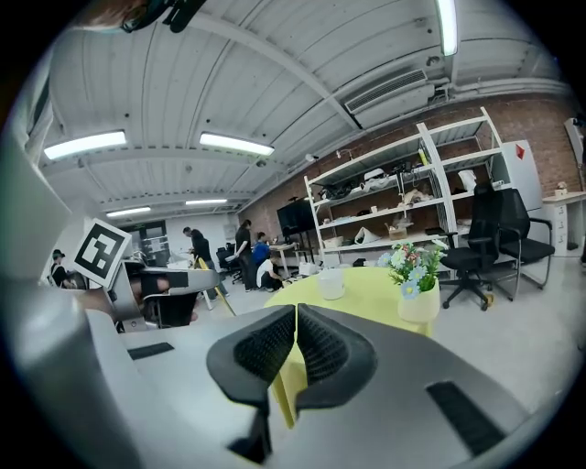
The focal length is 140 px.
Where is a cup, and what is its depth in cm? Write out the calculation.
Pixel: (330, 282)
Endpoints: (318, 285), (345, 283)
Size in the image = √((345 − 318)² + (285 − 283)²) = 27 px
Real size ≈ 10.3 cm
Distance = focal length × real size ÷ size in the image = 140 × 10.3 ÷ 27 = 53.4 cm
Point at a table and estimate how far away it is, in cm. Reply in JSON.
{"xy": [365, 298], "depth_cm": 45.0}
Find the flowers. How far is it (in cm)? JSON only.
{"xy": [416, 275], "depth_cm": 23.8}
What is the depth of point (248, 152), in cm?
287.7
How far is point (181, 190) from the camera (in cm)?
345.4
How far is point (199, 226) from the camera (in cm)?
532.1
